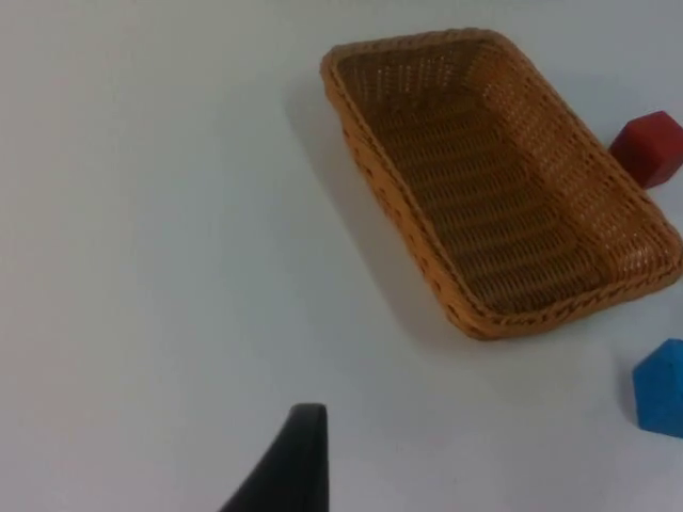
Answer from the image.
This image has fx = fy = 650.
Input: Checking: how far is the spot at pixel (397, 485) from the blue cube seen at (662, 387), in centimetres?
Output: 19.6
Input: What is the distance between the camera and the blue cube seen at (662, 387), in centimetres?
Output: 45.1
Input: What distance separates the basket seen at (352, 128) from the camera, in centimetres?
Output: 50.2
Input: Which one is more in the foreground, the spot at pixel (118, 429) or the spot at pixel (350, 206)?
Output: spot at pixel (118, 429)
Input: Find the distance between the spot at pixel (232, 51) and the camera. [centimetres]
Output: 62.6
